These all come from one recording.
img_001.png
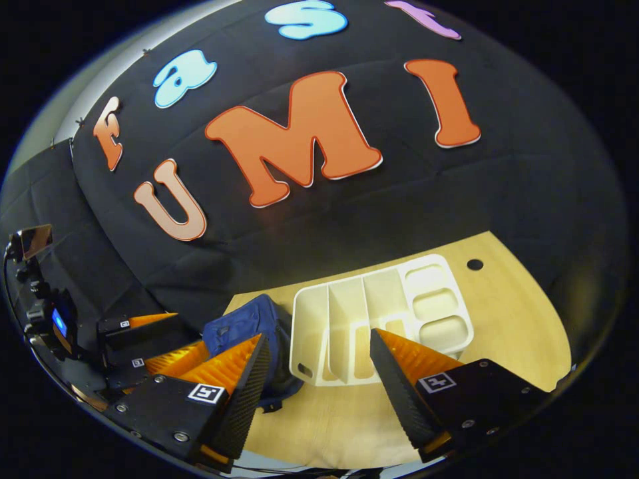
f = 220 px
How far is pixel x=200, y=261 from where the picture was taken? about 58.4 cm
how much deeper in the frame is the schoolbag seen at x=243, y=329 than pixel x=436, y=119 about 12.7 cm
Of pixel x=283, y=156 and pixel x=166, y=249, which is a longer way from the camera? pixel x=166, y=249
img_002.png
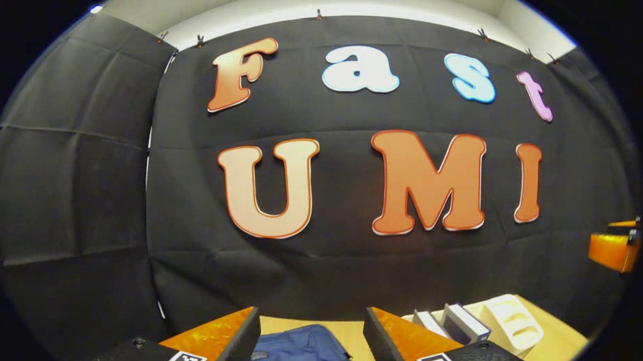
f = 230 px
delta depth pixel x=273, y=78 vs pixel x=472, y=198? about 13.1 cm
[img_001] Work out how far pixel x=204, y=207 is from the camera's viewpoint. about 48.3 cm
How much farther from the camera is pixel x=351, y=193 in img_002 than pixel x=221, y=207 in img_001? 11.3 cm
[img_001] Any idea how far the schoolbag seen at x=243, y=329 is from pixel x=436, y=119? about 72.7 cm
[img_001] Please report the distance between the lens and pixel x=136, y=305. about 58.0 cm
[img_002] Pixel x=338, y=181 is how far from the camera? about 60.7 cm
